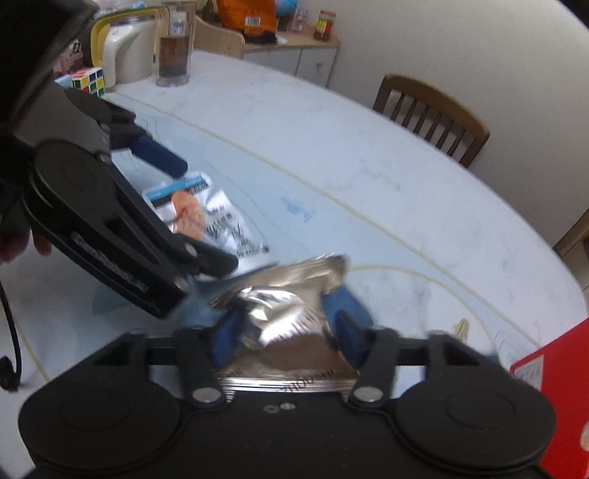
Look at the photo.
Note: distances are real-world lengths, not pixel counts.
dist the point at (240, 330) to the point at (340, 268) - 6.7 cm.
closest to lens, the point at (349, 140) or the point at (240, 330) - The point at (240, 330).
the point at (396, 359) observed depth - 7.4 cm.
depth of the point at (340, 268) - 15.3 cm.
the point at (451, 232) range from camera - 29.5 cm.
